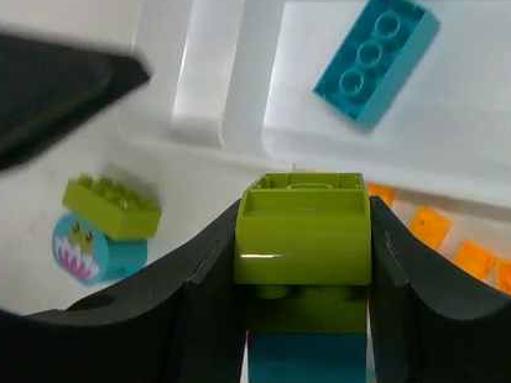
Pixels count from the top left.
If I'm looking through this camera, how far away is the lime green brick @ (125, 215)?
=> ~12.1in
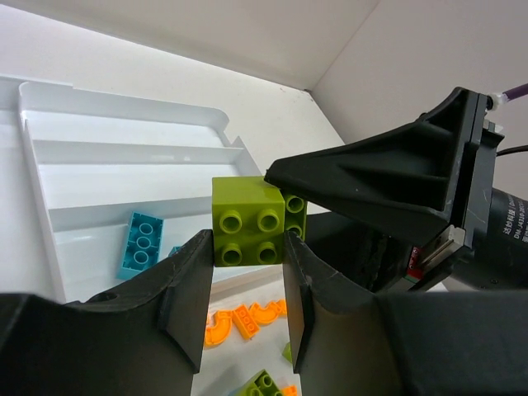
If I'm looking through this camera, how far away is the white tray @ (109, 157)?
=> ~14.1in
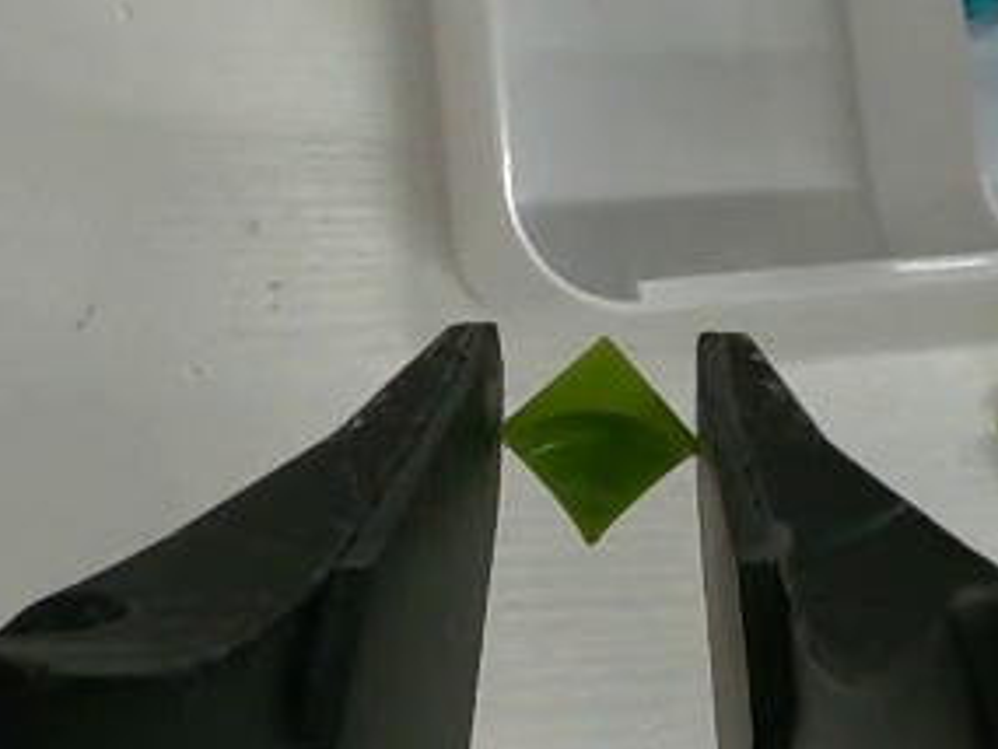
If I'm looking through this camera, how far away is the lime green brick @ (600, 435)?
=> ~6.1in
